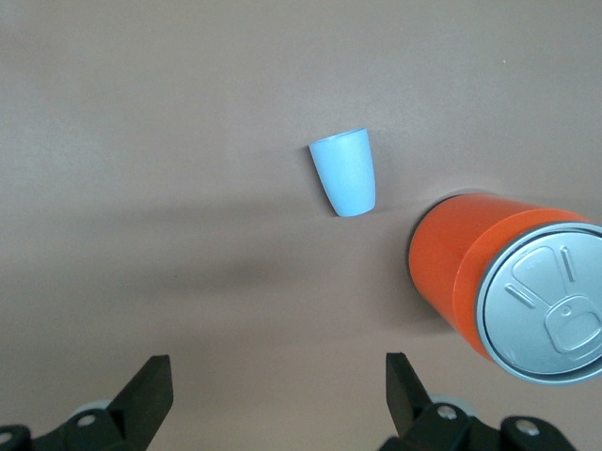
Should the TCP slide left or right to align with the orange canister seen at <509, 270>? right
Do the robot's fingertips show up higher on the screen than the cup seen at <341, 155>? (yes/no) no
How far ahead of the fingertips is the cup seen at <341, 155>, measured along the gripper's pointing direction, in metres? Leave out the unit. 0.309
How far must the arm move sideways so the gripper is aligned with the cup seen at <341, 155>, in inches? 2.4 to the right
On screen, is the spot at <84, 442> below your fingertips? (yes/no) yes
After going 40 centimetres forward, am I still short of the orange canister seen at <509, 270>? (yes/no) no
